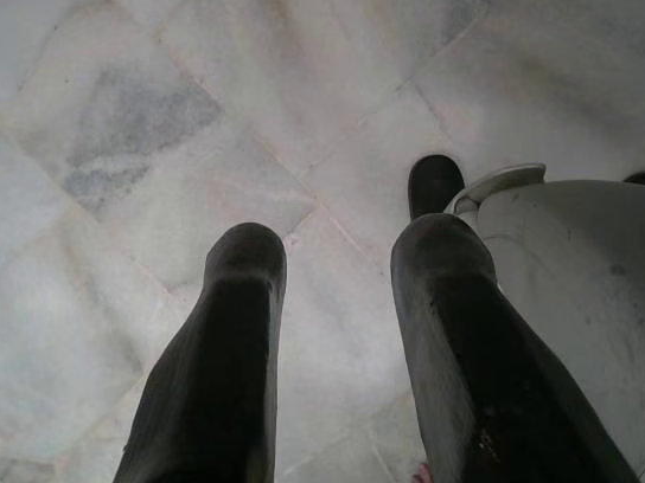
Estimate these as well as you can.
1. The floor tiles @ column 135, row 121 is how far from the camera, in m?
It's about 0.615 meters away.
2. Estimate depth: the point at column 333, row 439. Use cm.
It's roughly 65.8 centimeters from the lens.
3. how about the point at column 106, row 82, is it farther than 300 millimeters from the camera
Yep.
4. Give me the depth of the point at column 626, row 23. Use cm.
That's 53.9 centimeters.
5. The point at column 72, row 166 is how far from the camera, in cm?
It's roughly 63.7 centimeters from the lens.
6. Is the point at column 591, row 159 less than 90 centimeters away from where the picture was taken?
Yep.
